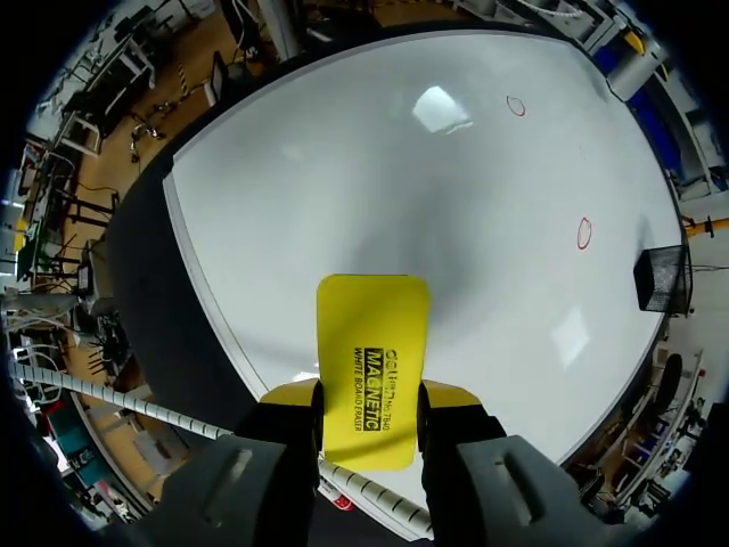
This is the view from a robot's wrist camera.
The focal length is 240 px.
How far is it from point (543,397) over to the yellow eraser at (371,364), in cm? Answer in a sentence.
My estimate is 21.1 cm.

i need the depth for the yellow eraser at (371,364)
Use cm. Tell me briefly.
Depth: 9.4 cm.

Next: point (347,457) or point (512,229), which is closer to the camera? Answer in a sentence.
Point (347,457) is nearer the lens.

